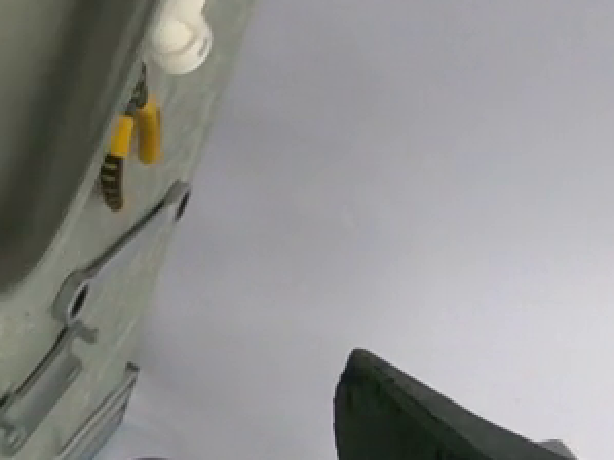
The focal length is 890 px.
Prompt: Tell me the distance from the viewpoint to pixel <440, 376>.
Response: 835mm

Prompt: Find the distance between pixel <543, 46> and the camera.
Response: 747mm

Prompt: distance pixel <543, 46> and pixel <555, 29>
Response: 14mm

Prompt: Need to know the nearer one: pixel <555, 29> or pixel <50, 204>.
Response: pixel <50, 204>

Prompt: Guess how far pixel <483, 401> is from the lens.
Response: 833mm

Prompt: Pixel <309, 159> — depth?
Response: 802mm

